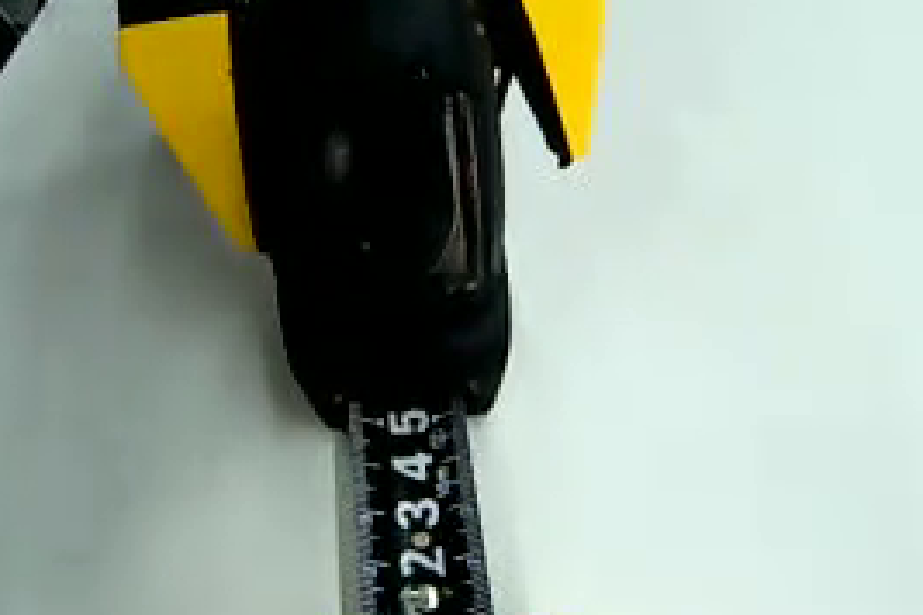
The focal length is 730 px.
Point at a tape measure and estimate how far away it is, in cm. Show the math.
Position in the image: (413, 502)
Edge pixels: (352, 553), (483, 541)
Apparent size = √((483 − 352)² + (553 − 541)²) = 132 px
Actual size ≈ 2.4 cm
Distance = focal length × actual size ÷ apparent size = 730 × 2.4 ÷ 132 = 13.3 cm
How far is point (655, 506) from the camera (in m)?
0.141
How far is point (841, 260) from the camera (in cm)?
18.1
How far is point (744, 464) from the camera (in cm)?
14.5
